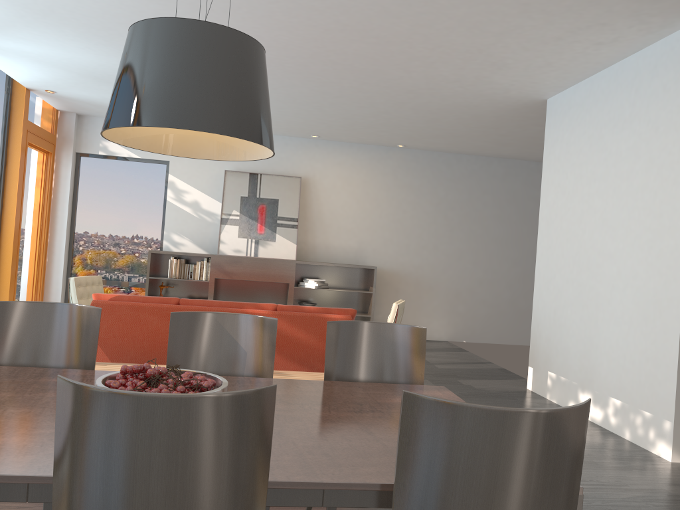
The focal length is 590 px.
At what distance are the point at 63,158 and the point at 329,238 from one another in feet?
13.9

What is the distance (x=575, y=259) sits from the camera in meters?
5.60

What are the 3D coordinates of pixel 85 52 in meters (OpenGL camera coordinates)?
(-2.57, 2.00, -5.97)

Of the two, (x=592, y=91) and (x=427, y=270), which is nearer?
(x=592, y=91)

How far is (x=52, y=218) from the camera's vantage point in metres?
8.88

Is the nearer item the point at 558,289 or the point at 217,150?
the point at 217,150

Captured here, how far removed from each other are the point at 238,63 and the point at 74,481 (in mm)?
1239

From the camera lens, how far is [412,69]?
18.9ft

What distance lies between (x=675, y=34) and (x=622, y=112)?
0.75 m

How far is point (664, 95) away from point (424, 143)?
4874mm

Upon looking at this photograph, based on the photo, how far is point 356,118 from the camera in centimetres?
794

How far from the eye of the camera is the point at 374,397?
238cm

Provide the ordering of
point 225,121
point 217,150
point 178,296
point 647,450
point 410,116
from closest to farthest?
point 225,121, point 217,150, point 647,450, point 410,116, point 178,296

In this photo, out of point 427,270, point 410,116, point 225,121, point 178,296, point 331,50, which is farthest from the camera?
point 427,270

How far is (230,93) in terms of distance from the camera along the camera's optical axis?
5.86ft

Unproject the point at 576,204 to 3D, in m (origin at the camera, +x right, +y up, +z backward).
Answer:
(2.27, 0.43, -5.66)

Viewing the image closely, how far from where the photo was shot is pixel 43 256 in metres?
8.71

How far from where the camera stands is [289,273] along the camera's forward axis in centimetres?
882

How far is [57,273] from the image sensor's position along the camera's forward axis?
8890mm

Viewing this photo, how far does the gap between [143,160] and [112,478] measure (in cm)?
866

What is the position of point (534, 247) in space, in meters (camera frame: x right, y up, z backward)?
(3.33, 0.04, -10.07)

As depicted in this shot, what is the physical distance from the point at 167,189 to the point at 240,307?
519cm

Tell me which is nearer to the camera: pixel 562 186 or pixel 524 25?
pixel 524 25
